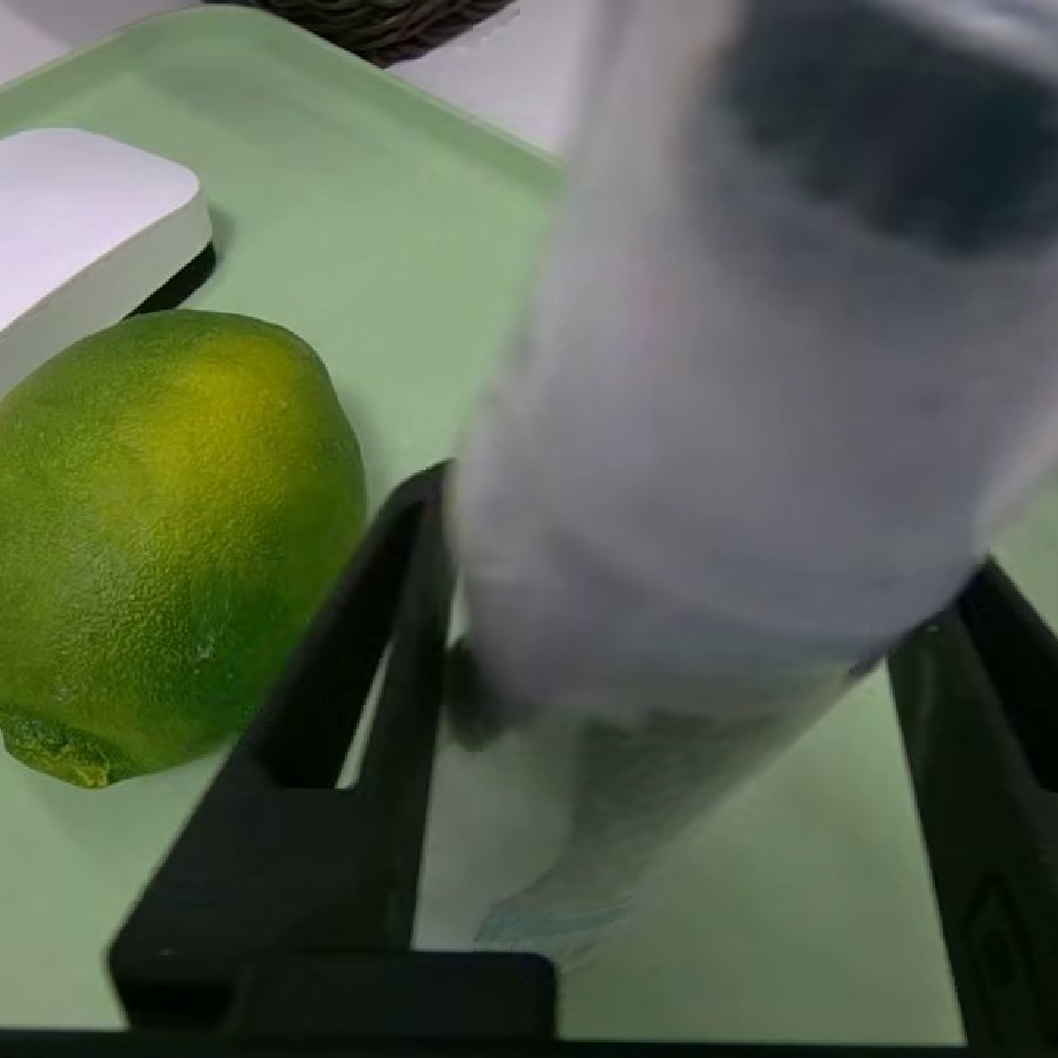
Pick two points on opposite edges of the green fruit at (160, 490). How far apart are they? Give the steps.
Physical size: about 7.9 cm
Edge pixels: (9, 750), (259, 321)
Apparent size = sqrt((259 - 9)^2 + (750 - 321)^2) = 497 px
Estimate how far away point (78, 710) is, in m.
0.14
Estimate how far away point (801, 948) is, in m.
0.16
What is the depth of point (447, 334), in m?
0.24
